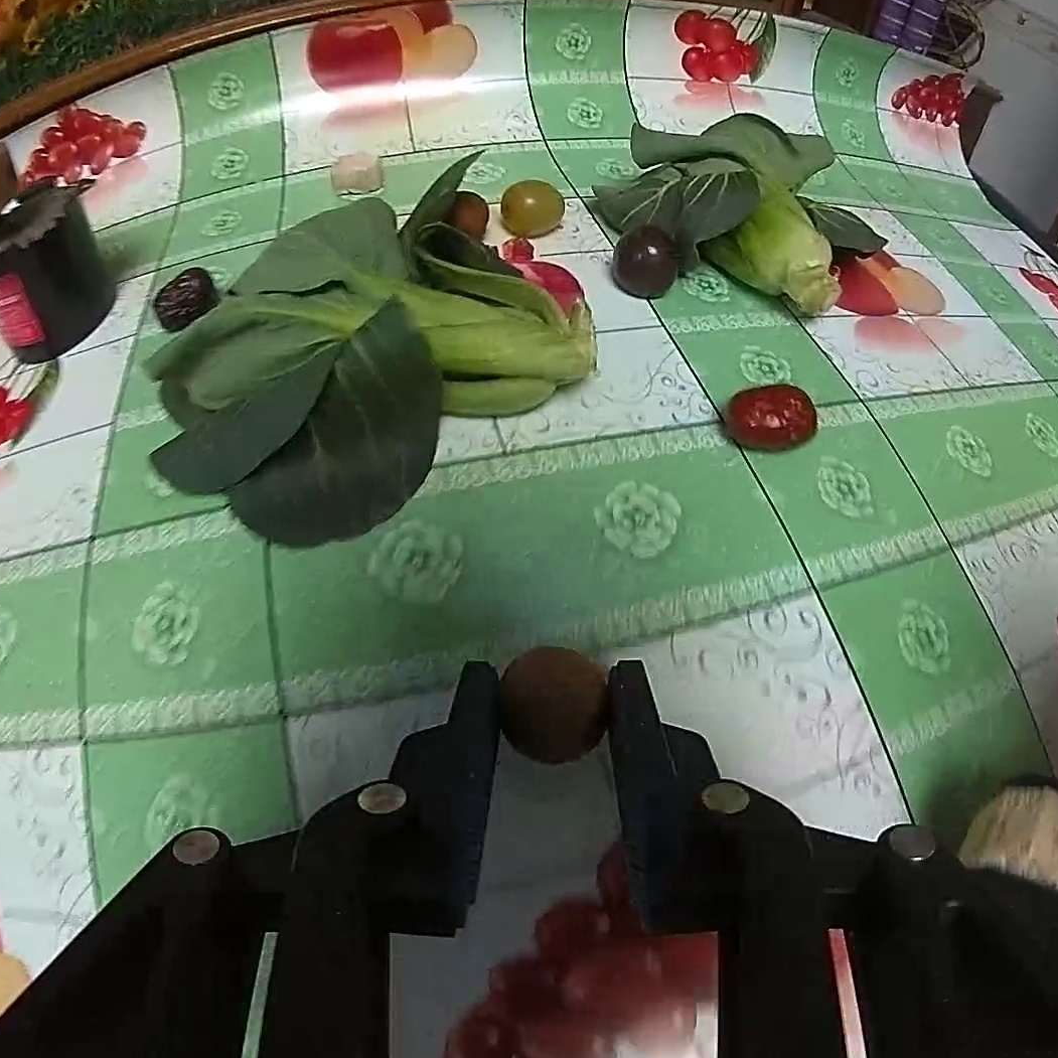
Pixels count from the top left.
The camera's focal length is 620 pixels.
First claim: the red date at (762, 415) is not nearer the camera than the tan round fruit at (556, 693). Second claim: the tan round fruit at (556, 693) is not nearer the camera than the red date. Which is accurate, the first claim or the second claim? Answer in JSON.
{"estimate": "the first claim"}
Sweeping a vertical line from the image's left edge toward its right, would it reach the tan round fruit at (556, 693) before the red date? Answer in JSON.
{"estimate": "yes"}
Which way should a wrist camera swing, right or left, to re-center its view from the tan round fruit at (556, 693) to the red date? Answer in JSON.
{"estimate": "right"}
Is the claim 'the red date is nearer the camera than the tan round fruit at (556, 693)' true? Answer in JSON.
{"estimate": "no"}
